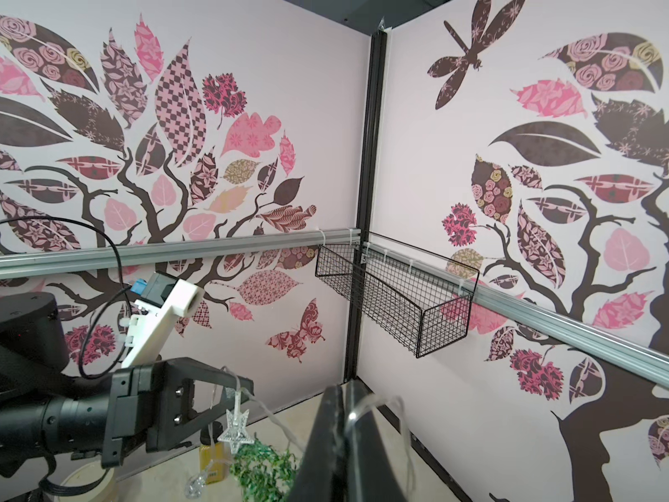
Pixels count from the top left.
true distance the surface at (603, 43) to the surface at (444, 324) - 512 mm
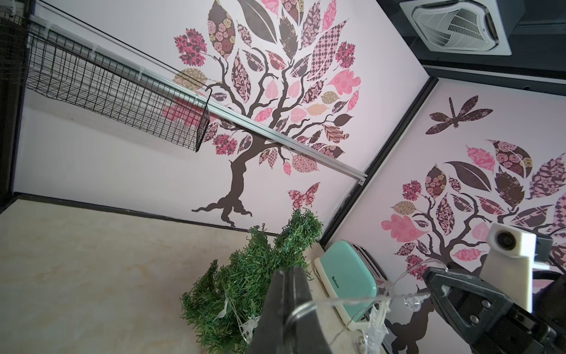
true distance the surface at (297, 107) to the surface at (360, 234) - 689 mm
